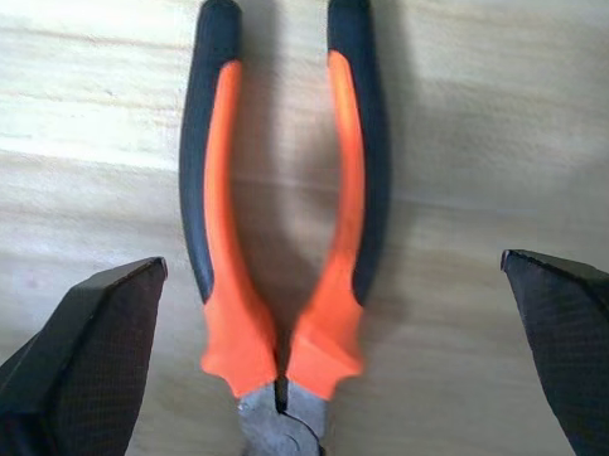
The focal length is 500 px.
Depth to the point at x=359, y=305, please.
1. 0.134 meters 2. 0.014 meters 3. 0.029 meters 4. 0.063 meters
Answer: 1
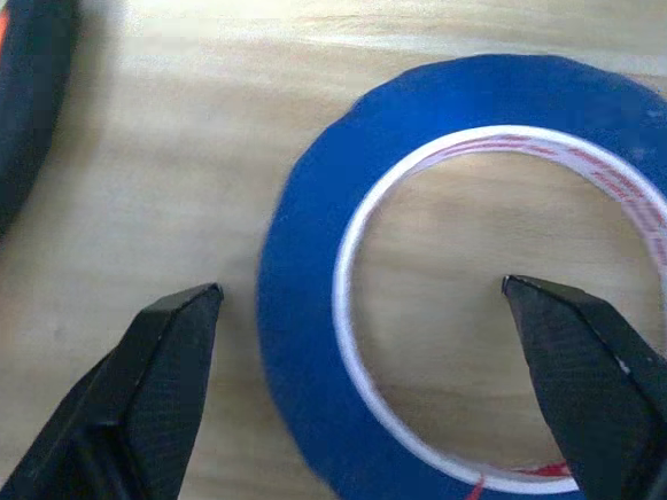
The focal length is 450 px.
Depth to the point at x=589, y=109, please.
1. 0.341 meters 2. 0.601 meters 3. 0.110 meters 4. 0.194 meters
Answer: 3
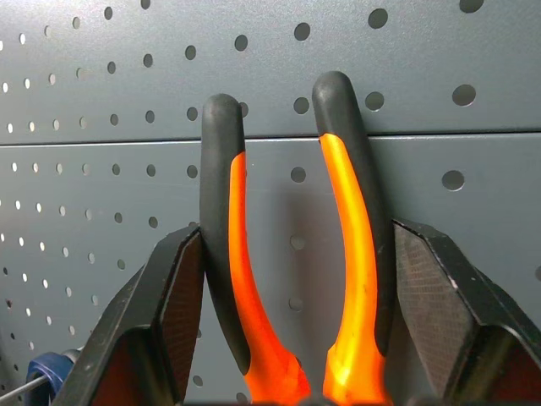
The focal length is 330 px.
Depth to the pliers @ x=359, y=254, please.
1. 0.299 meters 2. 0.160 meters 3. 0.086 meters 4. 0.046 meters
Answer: 3
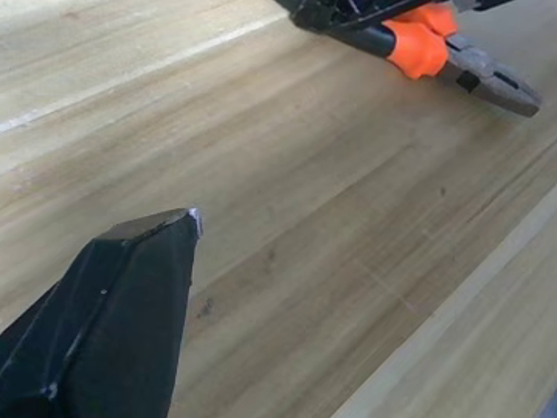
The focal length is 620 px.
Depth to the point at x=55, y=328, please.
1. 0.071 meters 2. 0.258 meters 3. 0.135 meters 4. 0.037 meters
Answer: 1
